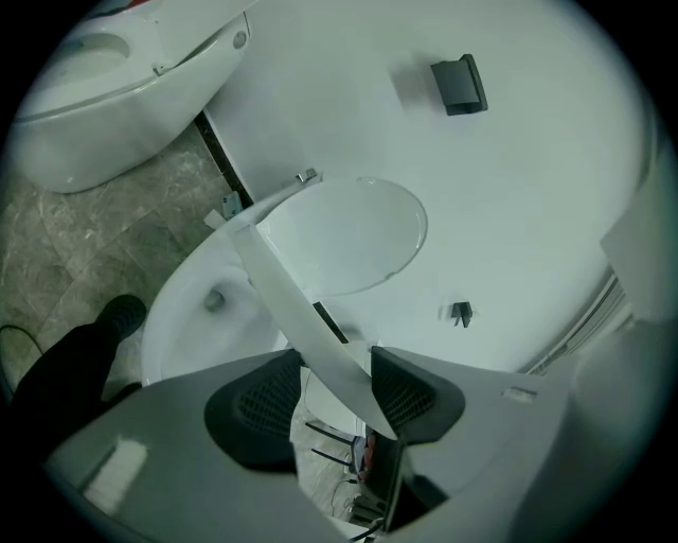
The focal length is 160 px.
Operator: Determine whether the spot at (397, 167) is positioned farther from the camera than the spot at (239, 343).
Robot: Yes.
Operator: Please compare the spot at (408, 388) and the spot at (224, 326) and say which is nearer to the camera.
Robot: The spot at (408, 388).
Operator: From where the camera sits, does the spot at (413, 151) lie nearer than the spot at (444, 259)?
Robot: Yes.
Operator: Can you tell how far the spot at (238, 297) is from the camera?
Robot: 50.7 cm.
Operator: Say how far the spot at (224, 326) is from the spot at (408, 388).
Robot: 59.0 cm.
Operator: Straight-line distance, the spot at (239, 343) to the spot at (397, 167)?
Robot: 79.1 cm.
